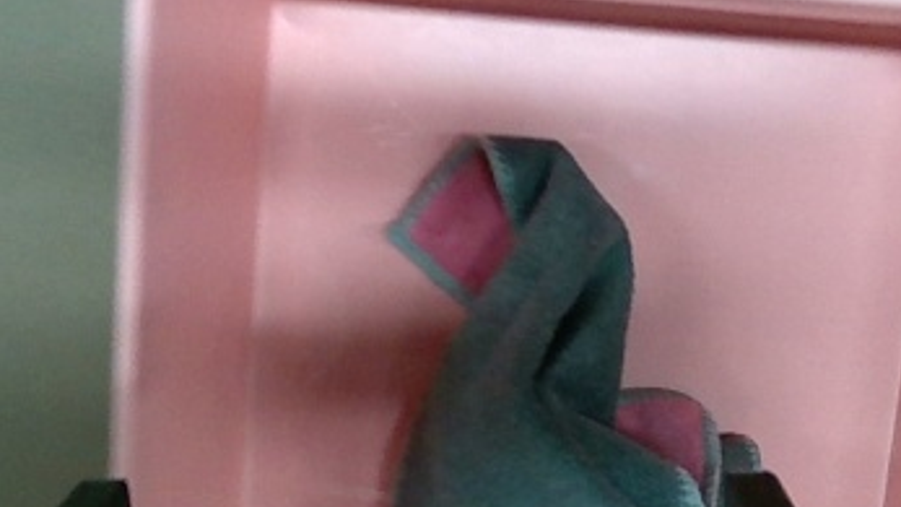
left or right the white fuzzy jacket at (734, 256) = White fuzzy jacket not found.
